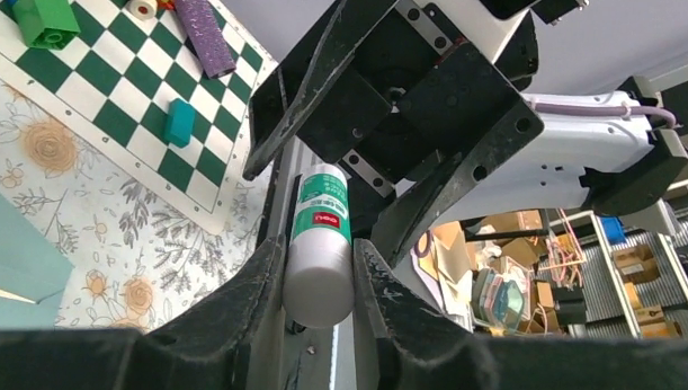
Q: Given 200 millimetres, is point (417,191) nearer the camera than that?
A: No
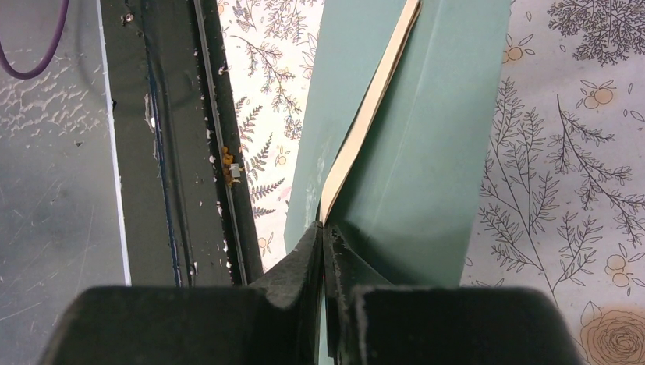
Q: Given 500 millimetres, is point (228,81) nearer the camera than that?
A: Yes
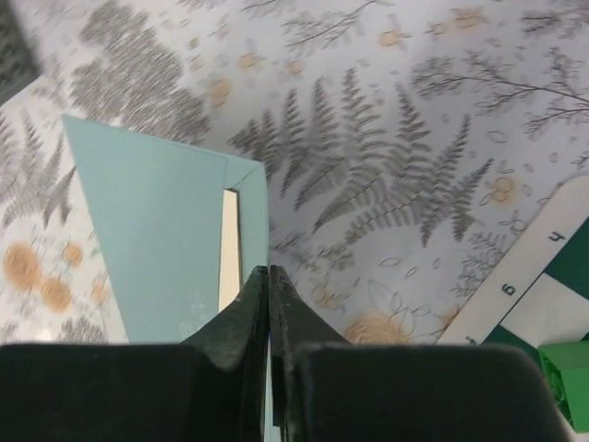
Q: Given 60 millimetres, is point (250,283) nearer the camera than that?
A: No
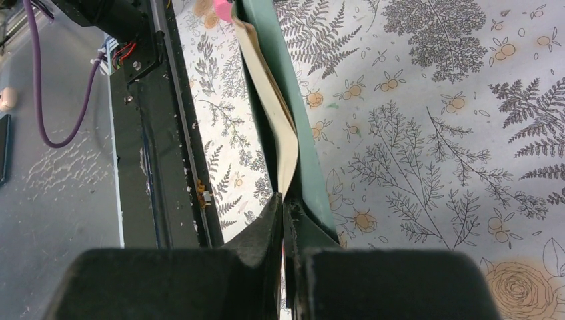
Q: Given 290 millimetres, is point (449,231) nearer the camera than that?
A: Yes
